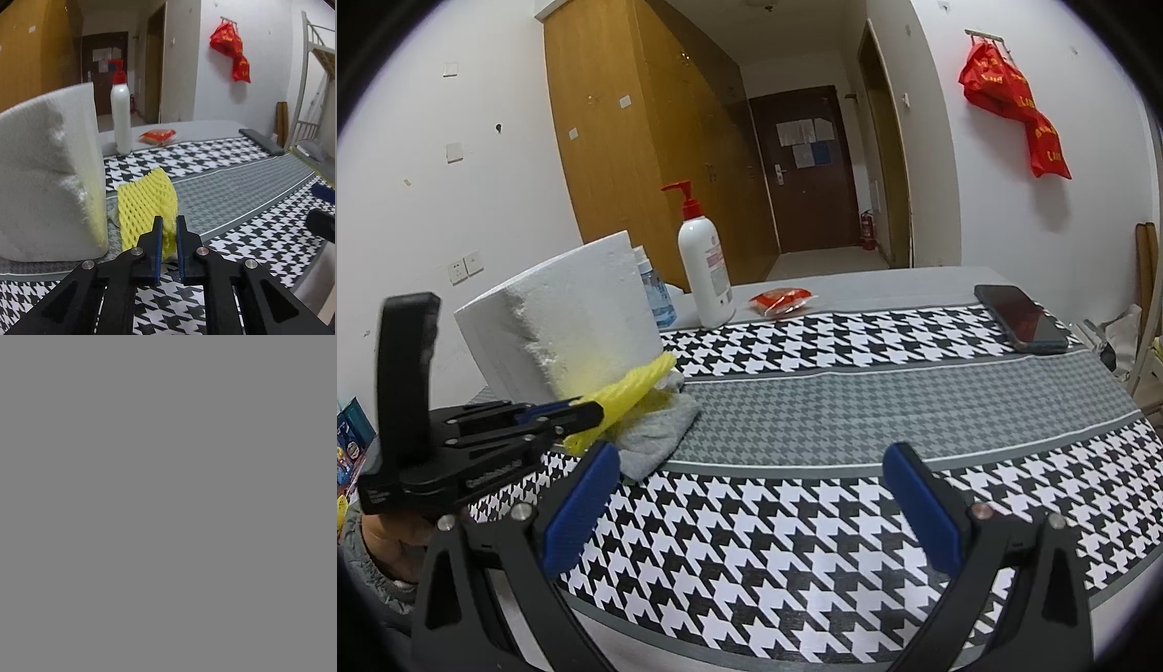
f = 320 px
Measured from the camera, the dark phone @ [1021, 318] is 26 cm away.
The camera's distance to the white pump bottle @ [705, 264] is greater than its distance to the foam block @ [570, 320] by 13 cm.
The z-distance from the camera to the red packet @ [781, 301] is 40 cm.
The white pump bottle @ [705, 264] and the folded grey cloth @ [657, 429] are 22 cm apart.
The yellow sleeve @ [636, 388] lies at a distance from the foam block @ [570, 320] of about 9 cm.
The folded grey cloth @ [657, 429] is at a depth of 24 cm.
The yellow sleeve @ [636, 388] is at a depth of 24 cm.
The red packet @ [781, 301] and pixel [565, 167] are 168 cm apart.
